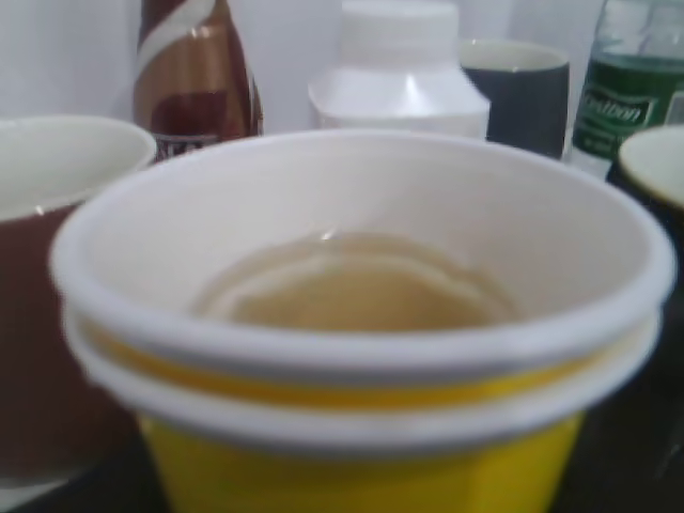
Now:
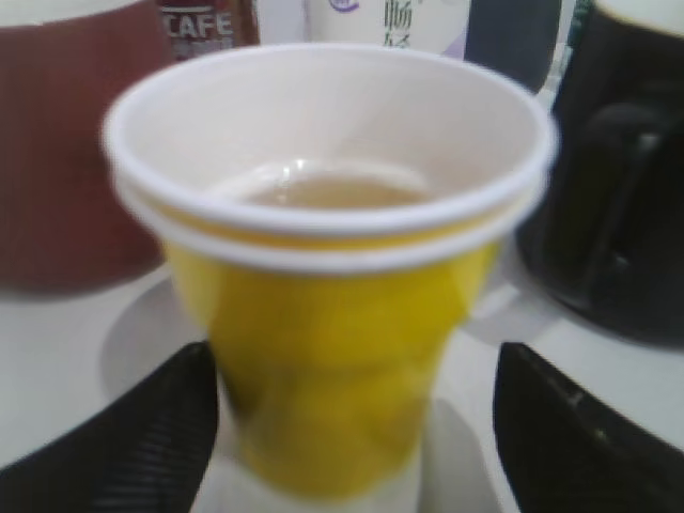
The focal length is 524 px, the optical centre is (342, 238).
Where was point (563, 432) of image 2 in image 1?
out of view
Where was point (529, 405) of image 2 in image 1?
out of view
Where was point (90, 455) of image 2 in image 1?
on the gripper
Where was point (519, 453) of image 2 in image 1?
out of view
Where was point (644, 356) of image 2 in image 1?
out of view
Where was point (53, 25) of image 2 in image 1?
[47, 215]
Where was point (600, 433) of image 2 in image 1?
on the gripper
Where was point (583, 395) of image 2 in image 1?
on the gripper
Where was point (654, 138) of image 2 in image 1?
out of view
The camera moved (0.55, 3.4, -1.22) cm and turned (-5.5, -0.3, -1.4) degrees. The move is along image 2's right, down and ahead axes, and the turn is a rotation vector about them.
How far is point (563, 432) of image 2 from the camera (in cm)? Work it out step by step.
Match in image 1: out of view, so can't triangulate
Depth by eye: about 8.4 cm
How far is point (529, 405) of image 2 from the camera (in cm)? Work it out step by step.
Match in image 1: out of view, so can't triangulate
Depth by eye: about 9.4 cm
